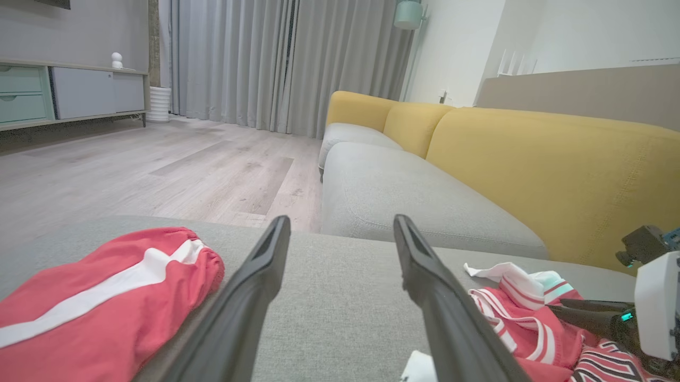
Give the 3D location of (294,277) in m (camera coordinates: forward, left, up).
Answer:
(0.290, 0.050, -0.084)

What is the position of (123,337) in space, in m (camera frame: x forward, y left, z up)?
(0.163, 0.141, -0.088)

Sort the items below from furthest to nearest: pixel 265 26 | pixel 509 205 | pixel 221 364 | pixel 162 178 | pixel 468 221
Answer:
pixel 265 26 > pixel 162 178 > pixel 509 205 > pixel 468 221 > pixel 221 364

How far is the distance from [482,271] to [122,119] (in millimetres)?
3372

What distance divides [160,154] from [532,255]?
2.111m

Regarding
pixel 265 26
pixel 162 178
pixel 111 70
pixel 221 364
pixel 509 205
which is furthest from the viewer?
pixel 265 26

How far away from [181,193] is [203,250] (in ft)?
3.996

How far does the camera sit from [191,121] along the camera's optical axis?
311.9 cm

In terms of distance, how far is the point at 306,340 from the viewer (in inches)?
8.55

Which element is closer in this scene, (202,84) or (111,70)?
(111,70)

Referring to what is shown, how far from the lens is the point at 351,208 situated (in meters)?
0.641

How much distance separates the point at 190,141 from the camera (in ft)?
7.382

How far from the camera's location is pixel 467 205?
729 millimetres

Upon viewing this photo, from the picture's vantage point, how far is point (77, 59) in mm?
1903

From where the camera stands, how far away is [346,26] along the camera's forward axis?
10.312 feet

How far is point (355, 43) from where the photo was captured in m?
3.220

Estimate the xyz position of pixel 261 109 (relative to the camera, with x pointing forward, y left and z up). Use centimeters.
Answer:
(341.4, 103.1, 123.3)

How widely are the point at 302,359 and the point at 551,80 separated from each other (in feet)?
5.049

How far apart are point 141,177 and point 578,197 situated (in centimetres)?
183.2

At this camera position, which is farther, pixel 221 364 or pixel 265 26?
pixel 265 26

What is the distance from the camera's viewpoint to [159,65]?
8.543 ft

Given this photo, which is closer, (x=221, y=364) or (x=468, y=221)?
(x=221, y=364)

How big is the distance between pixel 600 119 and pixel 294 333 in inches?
38.14
